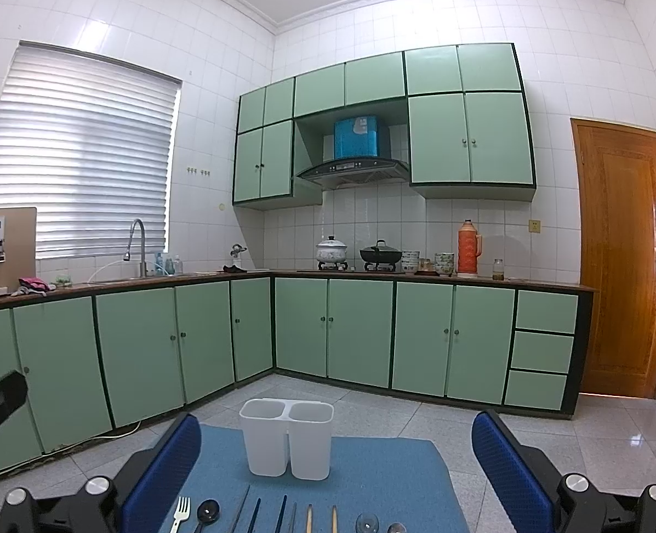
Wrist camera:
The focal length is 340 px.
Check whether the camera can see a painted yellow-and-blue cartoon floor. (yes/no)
no

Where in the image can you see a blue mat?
x=391, y=470

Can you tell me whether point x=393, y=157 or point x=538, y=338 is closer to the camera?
point x=538, y=338

